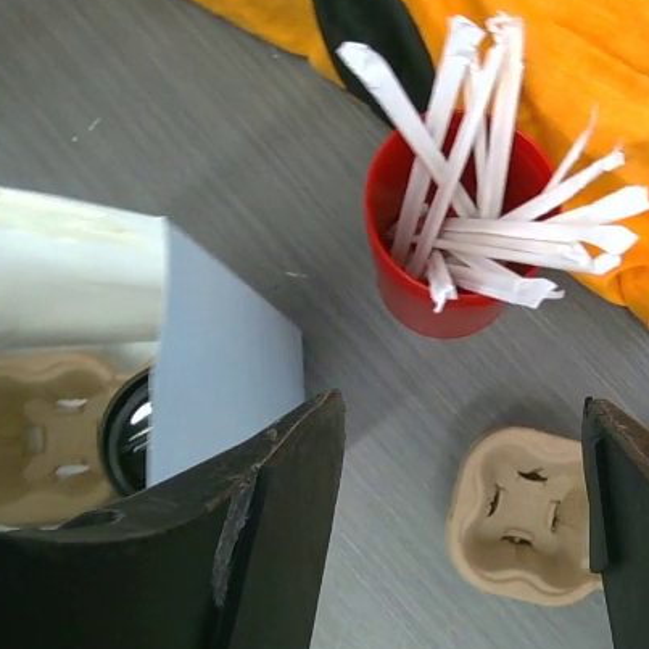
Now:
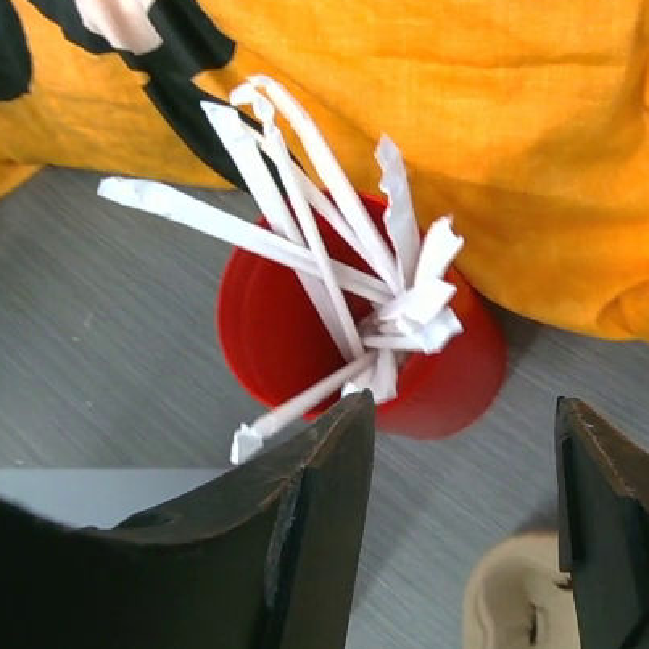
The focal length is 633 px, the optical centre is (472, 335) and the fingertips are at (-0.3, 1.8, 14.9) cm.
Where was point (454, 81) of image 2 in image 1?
[606, 69]
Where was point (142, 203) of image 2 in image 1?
[362, 71]
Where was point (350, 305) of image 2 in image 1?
[447, 211]
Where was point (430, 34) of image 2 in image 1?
[612, 29]
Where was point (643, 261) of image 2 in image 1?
[646, 249]
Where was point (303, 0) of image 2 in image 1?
out of view
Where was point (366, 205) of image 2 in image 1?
[511, 141]
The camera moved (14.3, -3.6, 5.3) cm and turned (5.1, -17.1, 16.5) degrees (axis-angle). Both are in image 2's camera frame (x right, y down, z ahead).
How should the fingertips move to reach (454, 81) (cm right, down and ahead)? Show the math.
Match in image 1: (606, 69)
Lens distortion: small
With the camera's turn undone = (606, 69) rotated by (-5.1, 17.1, -16.5) degrees = (729, 55)
Disparity in x = 729 - 454 = 275 px
Pixels from centre = 729 - 472 = 257 px
Depth = (focal length * move right - pixels from centre * move ahead) / disparity = (633 * 14.3 - 257 * 5.3) / 275 = (9051.9 - 1362.1) / 275 = 7689.8 / 275 = 28.0 cm
Right of the camera = (x - centre x) * depth / focal length = (454 - 472) * 28.0 / 633 = -0.8 cm
Down from the camera = (y - centre y) * depth / focal length = (81 - 335) * 28.0 / 633 = -11.2 cm
From the fingertips = (right, down, depth) - fingertips = (-0.8, -11.2, 28.0) - (-0.3, 1.8, 14.9) = (-0.5, -13.0, 13.1) cm
Would the fingertips close on that exact spot? no
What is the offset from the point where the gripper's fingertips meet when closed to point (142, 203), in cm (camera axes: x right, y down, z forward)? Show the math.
Match in image 1: (362, 71)
Lens distortion: small
With the camera's turn undone = (362, 71) rotated by (-5.1, 17.1, -16.5) degrees = (491, 153)
Disparity in x = 491 - 142 = 349 px
Pixels from centre = 491 - 472 = 19 px
Depth = (focal length * move right - pixels from centre * move ahead) / disparity = (633 * 14.3 - 19 * 5.3) / 349 = (9051.9 - 100.7) / 349 = 8951.2 / 349 = 25.6 cm
Right of the camera ~ -13.5 cm
Down from the camera ~ -5.4 cm
From the fingertips = (right, down, depth) - fingertips = (-13.5, -5.4, 25.6) - (-0.3, 1.8, 14.9) = (-13.2, -7.2, 10.7) cm
Would the fingertips close on that exact spot? no
